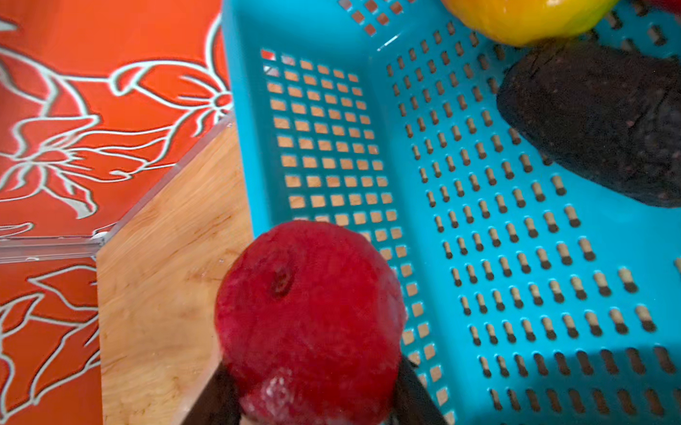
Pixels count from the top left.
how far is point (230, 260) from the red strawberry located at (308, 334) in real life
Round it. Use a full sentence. The direct distance between the red strawberry located at (308, 334) and point (230, 260) works out to 29 cm.
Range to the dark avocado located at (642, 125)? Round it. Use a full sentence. Seen from the camera, the dark avocado located at (642, 125) lies at a depth of 12 cm.
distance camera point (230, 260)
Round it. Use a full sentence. Point (230, 260) has a depth from the camera of 35 cm.
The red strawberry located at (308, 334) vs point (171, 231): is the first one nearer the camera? yes
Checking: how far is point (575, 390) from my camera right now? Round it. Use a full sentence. Relative to the camera, point (575, 390) sits at a depth of 17 cm.
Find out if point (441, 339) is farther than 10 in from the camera no
